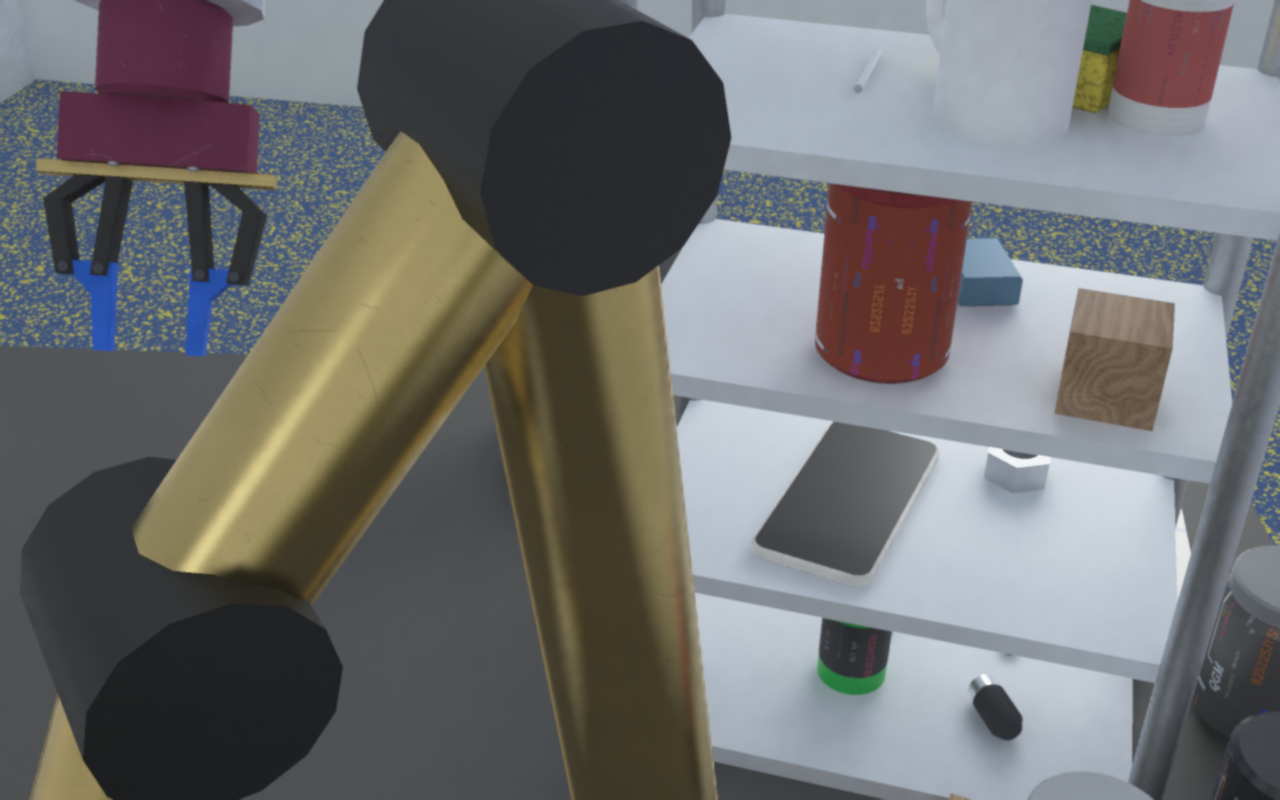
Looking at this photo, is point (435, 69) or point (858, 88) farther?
point (858, 88)

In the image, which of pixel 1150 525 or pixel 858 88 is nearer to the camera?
pixel 858 88

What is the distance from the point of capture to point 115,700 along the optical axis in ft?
1.24

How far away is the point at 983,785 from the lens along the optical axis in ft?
2.98

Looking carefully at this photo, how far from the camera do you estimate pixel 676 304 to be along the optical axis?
33.75 inches

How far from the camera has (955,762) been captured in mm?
923

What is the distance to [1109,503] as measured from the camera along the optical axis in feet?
3.04

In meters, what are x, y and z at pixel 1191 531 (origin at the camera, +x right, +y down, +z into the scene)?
(0.430, 0.103, 1.147)

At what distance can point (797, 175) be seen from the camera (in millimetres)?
712

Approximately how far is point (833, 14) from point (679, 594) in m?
3.48

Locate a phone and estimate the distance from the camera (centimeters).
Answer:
(846, 503), 90.9 centimeters

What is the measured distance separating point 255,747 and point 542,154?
0.19 m

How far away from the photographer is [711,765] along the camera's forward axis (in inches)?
21.24

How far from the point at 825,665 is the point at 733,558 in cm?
14.3

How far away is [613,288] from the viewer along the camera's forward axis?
15.61 inches

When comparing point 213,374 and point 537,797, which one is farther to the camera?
point 213,374

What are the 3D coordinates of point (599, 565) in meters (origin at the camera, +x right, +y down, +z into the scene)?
(-0.012, 0.051, 0.450)

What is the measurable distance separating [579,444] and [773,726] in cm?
57.0
